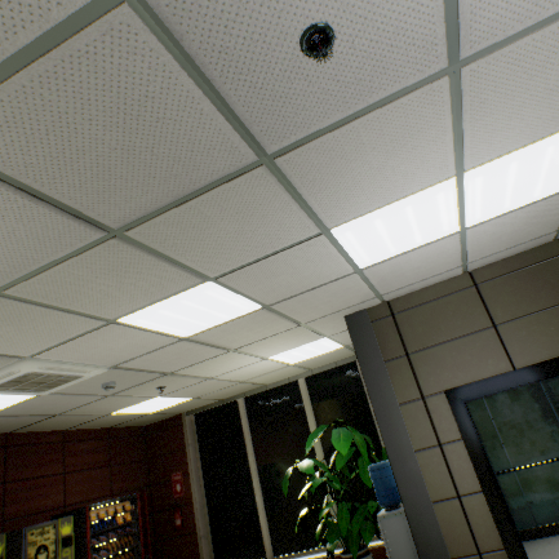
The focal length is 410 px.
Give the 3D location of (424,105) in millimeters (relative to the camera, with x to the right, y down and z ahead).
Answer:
(740, -890, 2042)

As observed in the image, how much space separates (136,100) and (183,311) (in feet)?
7.83

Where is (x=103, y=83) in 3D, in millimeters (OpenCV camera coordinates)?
(-656, -741, 1572)

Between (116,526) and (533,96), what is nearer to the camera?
(533,96)

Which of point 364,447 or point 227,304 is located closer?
point 227,304

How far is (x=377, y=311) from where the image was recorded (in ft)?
16.5

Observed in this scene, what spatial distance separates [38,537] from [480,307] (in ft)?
20.8

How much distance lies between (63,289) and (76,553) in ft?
17.5

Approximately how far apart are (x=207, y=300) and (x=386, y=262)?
1.70 metres

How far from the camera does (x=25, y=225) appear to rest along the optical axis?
7.30 ft

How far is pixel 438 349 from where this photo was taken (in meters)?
4.62

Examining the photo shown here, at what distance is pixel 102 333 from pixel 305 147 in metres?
2.69

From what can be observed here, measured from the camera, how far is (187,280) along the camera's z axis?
326cm

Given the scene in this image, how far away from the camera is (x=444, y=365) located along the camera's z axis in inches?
179

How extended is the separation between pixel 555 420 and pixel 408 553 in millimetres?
3246

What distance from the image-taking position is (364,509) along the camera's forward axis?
6135mm

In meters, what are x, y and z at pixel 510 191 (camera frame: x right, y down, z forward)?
(1.82, -0.69, 3.12)

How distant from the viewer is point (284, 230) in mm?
2882

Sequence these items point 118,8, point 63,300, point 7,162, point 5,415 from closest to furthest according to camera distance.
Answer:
point 118,8 < point 7,162 < point 63,300 < point 5,415

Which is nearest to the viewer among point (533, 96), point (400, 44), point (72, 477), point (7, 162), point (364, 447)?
point (400, 44)

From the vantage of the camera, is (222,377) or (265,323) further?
(222,377)

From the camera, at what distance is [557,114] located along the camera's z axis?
2351mm

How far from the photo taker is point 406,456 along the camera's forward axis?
445 cm
